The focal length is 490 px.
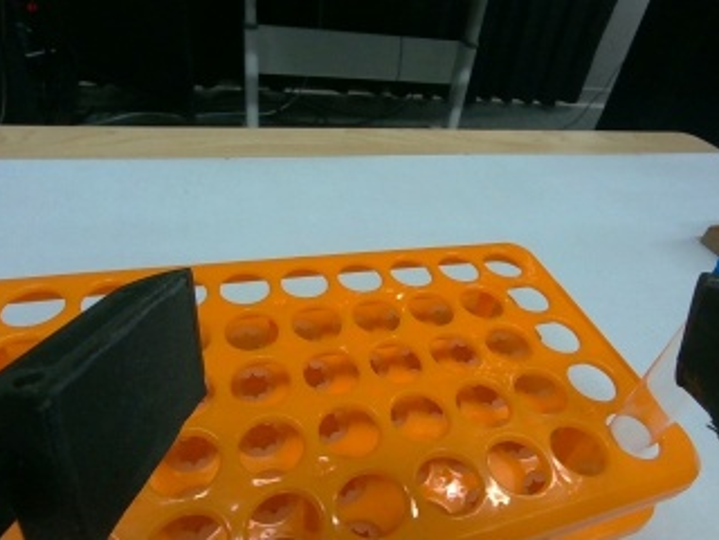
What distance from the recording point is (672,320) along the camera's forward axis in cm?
27.8

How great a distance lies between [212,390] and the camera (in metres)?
0.15

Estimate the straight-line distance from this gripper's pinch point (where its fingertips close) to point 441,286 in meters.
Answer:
0.09

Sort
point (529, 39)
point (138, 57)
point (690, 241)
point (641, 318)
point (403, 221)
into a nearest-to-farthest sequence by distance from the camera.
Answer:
point (641, 318) < point (403, 221) < point (690, 241) < point (138, 57) < point (529, 39)

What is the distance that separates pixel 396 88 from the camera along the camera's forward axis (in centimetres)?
222.9

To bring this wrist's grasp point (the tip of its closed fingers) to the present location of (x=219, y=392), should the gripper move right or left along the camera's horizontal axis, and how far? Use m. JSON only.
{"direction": "left", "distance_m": 0.060}

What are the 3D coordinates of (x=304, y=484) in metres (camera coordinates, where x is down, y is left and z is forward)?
(0.057, 0.014, 0.130)

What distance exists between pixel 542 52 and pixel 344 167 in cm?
233.4

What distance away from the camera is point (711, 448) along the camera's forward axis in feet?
0.69

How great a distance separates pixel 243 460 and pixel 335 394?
1.27 inches

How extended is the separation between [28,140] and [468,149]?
0.38m

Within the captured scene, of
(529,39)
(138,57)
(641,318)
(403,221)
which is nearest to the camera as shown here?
(641,318)

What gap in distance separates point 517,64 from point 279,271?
246.2cm

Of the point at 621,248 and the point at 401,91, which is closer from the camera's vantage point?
the point at 621,248

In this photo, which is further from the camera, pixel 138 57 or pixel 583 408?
pixel 138 57

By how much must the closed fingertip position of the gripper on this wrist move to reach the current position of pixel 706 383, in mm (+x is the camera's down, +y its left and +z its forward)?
(12, -42, -33)

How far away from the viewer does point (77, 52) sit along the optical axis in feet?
5.69

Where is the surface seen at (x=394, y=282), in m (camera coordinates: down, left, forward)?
(0.005, -0.014, 0.199)

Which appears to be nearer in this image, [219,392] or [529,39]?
[219,392]

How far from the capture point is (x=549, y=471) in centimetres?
13.9

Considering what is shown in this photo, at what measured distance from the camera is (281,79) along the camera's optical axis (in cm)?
209.1

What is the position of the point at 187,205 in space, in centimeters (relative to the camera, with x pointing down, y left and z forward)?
(-4.0, 10.6, 31.1)

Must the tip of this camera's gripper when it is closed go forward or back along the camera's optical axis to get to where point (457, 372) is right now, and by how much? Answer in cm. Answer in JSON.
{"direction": "forward", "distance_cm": 5.4}

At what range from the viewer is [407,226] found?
323mm

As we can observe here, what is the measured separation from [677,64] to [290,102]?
4.577 ft

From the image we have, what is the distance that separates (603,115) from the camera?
144.0 centimetres

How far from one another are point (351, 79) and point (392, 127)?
325 mm
